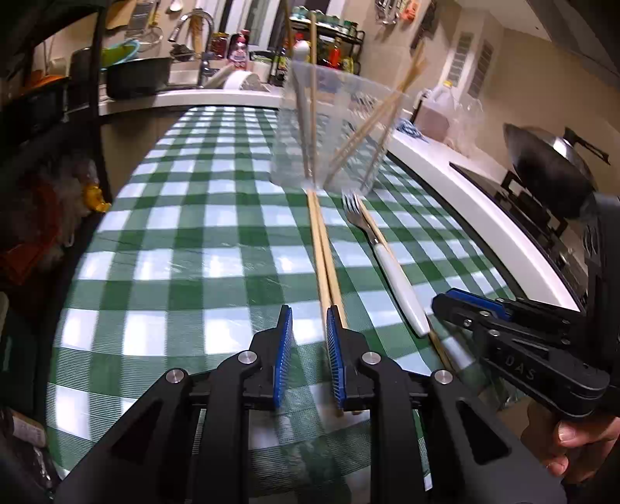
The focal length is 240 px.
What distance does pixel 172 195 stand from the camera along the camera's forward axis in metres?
0.227

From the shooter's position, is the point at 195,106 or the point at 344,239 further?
the point at 195,106

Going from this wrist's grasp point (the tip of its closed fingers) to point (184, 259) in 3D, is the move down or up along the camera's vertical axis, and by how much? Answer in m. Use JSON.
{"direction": "up", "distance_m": 0.029}

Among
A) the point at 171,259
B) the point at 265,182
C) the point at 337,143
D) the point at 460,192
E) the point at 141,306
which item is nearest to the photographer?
the point at 141,306

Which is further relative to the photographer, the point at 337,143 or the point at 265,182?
the point at 265,182

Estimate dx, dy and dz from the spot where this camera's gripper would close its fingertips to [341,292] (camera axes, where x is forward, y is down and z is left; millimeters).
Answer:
(53, -3, -24)

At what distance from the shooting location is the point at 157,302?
138mm

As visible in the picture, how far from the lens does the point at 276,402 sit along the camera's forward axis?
6.5 cm

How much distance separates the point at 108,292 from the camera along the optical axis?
0.420 feet

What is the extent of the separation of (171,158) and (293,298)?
0.286m

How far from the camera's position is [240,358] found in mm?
77

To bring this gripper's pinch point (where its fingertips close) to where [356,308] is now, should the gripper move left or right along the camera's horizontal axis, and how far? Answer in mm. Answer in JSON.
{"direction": "right", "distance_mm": 35}

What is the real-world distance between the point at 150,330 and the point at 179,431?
0.327 feet

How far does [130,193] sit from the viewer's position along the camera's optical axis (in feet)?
0.700

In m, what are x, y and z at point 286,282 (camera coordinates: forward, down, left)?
(0.180, 0.023, 0.019)

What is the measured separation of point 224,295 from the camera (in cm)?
15.8

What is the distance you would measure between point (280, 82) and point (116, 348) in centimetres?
114.7

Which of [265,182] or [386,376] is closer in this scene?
[386,376]

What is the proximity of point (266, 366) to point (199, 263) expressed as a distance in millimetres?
123

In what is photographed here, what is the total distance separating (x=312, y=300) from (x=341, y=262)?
0.170 feet

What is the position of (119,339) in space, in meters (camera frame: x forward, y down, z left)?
(0.109, 0.056, 0.123)

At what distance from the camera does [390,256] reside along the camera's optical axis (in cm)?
21.7

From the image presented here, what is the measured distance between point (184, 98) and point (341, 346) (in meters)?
0.743

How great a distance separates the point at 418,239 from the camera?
0.898 feet

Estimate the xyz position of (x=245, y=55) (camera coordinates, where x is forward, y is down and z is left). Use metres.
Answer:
(0.803, -0.924, 0.305)

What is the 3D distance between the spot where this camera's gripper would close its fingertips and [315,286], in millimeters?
55

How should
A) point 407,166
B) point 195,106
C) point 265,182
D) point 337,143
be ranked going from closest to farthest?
point 337,143
point 265,182
point 407,166
point 195,106
